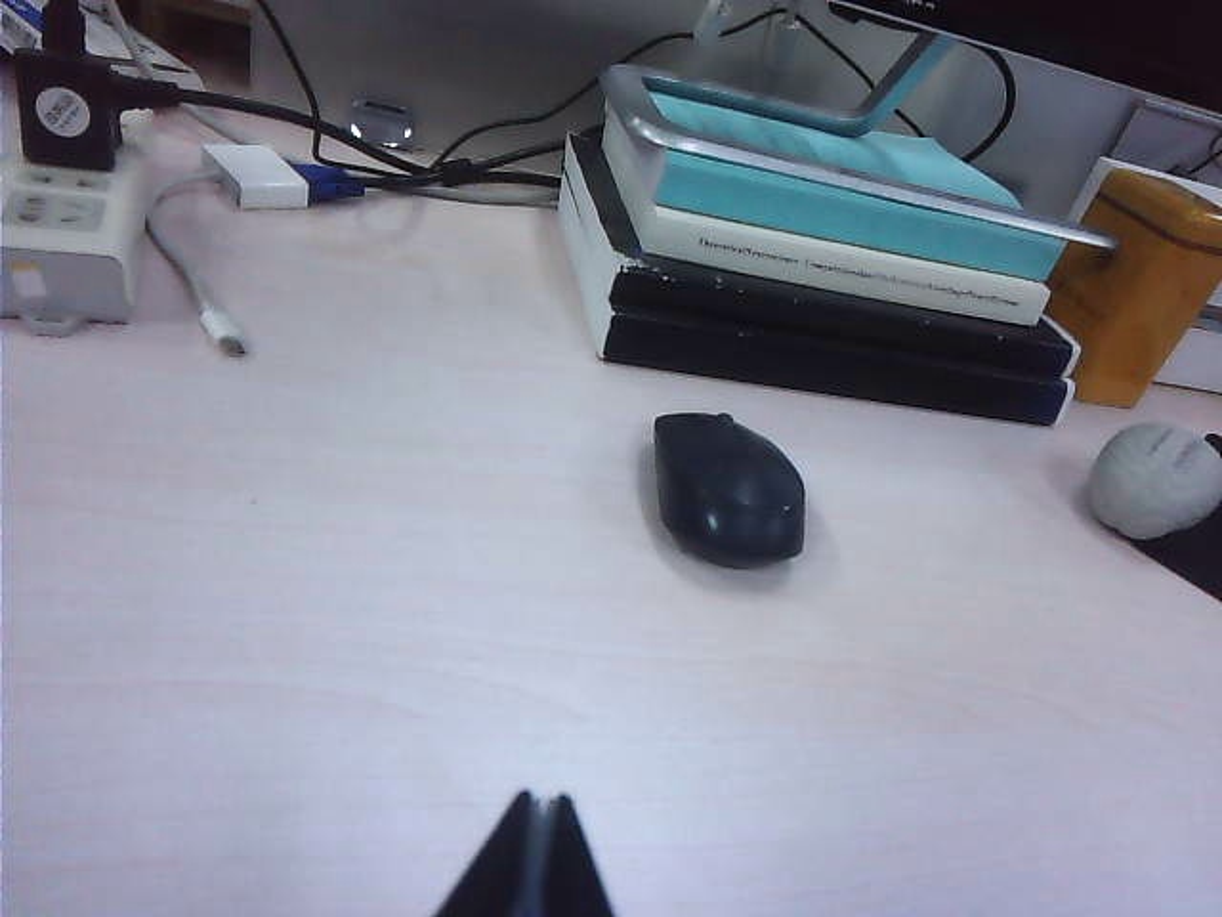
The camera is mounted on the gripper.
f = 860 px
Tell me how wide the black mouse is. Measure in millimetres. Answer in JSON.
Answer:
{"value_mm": 60}
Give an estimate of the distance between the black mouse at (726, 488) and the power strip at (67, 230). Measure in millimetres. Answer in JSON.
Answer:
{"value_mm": 287}
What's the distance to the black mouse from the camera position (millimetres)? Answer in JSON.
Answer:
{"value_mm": 337}
